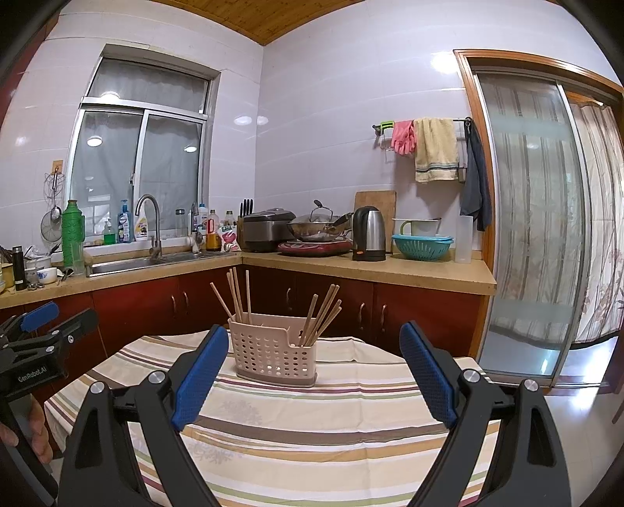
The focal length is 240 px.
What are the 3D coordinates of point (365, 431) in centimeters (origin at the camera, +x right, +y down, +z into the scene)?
(9.2, 29.2, 33.4)

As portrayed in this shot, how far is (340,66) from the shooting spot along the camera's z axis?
1.319 metres

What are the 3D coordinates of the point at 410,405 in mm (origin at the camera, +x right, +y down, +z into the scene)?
(197, 284, 391)

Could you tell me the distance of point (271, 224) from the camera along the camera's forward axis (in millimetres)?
1323

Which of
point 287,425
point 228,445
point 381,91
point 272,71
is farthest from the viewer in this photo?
point 272,71

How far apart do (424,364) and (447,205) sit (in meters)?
1.270

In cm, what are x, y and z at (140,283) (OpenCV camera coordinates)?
(-69.7, 8.2, 78.5)

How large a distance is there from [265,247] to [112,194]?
1155 millimetres

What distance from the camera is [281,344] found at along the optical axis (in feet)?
1.509

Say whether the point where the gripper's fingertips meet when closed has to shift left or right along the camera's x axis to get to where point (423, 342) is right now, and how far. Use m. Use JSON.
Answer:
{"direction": "right", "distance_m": 0.050}

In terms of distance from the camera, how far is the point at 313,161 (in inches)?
62.41

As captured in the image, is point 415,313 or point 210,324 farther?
point 210,324

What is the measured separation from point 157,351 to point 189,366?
26.20 inches

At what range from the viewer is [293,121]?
1644 millimetres

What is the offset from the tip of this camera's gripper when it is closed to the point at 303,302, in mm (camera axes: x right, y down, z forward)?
(-41, 128, 889)

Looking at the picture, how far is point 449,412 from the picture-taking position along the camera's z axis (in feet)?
0.203

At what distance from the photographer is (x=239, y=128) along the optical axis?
1.749 metres

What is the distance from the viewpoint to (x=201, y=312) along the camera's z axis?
103.7 cm

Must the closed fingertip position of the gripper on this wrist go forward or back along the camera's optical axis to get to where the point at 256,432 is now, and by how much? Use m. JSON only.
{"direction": "forward", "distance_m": 0.205}

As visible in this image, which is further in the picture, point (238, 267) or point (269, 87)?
point (269, 87)

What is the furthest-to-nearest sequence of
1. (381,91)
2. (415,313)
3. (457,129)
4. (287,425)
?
(381,91) > (457,129) > (415,313) > (287,425)

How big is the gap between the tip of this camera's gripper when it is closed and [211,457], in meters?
0.343

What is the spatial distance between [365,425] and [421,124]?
1.319 m

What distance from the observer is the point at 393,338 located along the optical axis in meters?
0.794

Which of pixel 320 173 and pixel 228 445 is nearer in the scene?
pixel 228 445

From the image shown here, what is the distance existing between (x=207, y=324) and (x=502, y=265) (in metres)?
1.687

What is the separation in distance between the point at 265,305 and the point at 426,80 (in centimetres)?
163.1
